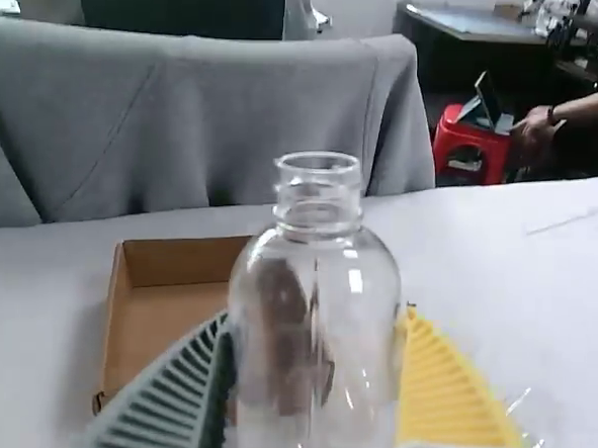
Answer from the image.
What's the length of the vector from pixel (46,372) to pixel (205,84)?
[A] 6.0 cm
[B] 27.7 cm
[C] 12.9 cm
B
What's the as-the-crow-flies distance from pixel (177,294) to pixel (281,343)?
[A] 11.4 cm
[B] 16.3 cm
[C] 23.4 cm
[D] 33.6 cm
D
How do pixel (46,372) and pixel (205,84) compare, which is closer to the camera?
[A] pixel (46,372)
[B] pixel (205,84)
A
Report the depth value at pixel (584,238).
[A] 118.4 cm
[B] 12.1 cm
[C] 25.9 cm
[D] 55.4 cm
D
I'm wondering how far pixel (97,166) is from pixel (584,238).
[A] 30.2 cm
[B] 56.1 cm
B
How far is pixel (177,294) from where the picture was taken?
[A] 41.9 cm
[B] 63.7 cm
A
